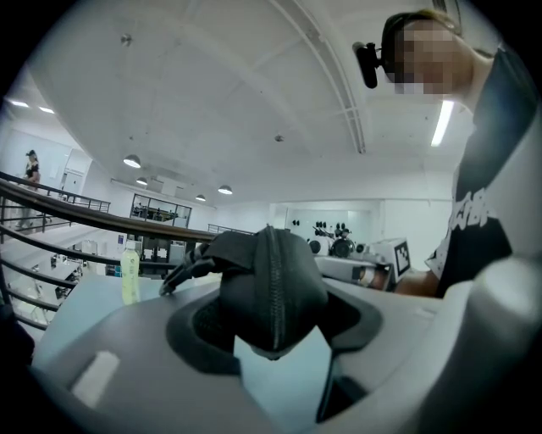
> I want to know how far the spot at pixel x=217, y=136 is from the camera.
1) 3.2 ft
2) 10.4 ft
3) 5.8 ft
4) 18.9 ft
2
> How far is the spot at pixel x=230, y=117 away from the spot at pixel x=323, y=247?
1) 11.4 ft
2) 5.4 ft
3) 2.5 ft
1
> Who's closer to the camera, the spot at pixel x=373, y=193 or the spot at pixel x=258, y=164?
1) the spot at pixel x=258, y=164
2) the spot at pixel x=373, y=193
2
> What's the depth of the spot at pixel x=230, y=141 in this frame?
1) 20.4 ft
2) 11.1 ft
2
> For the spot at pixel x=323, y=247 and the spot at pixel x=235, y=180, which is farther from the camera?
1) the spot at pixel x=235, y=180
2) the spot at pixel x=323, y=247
1
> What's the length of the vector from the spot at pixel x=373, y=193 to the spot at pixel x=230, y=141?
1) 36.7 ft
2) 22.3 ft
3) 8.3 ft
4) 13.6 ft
4
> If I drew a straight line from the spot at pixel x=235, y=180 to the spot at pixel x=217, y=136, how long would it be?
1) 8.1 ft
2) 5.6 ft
1
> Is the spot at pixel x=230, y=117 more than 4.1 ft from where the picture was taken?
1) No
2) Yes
2
